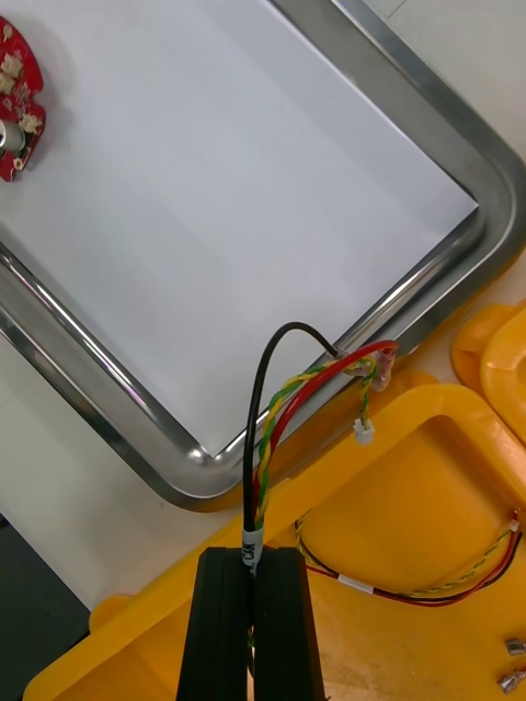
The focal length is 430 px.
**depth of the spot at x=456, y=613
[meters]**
0.267 m

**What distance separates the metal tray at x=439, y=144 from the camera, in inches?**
8.6 in

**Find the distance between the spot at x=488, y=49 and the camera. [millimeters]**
223 mm

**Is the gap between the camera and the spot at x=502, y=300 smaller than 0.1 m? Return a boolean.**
False

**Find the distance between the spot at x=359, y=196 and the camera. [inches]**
9.4 in

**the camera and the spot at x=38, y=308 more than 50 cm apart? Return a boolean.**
False

